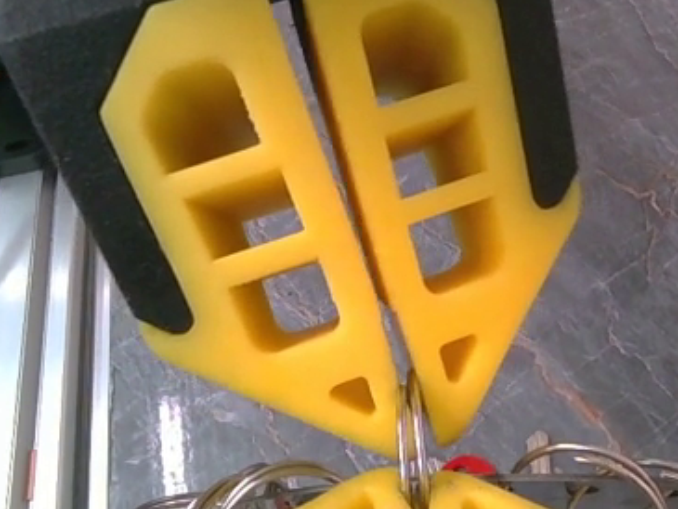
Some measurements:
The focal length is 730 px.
estimated depth of point column 641, row 359 (centimetres): 27.0
point column 195, row 138 vs point column 610, row 84 closest: point column 195, row 138
point-to-point distance point column 195, row 138–point column 69, row 483 (centimetres): 23.6
point column 69, row 483 depth estimate (centimetres): 28.7
depth of point column 52, row 2 (centimetres): 7.7
depth of point column 34, row 90 (centimetres): 7.9
